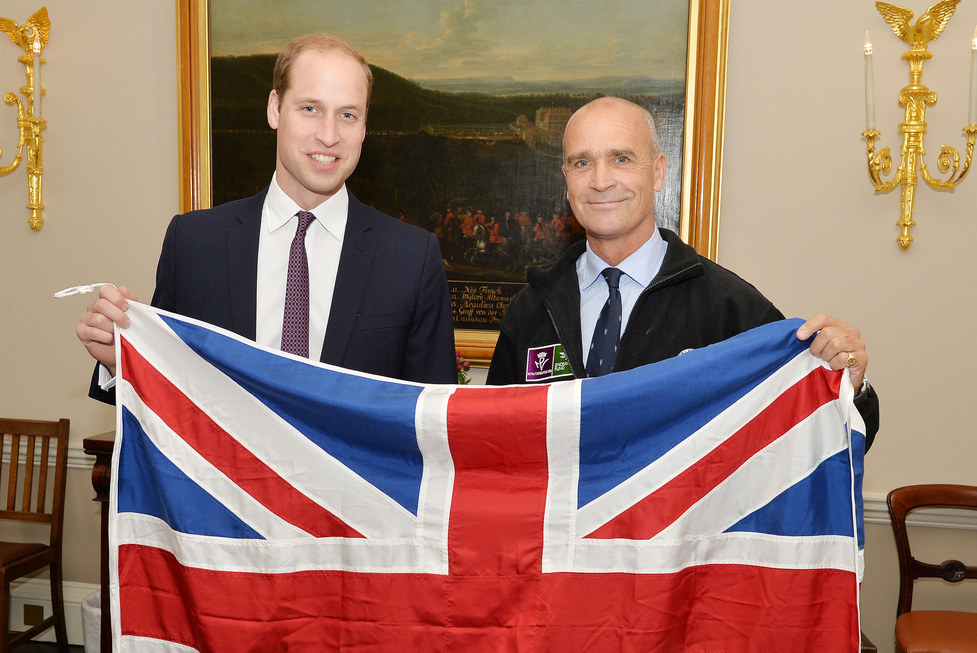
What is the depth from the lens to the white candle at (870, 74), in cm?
261.3
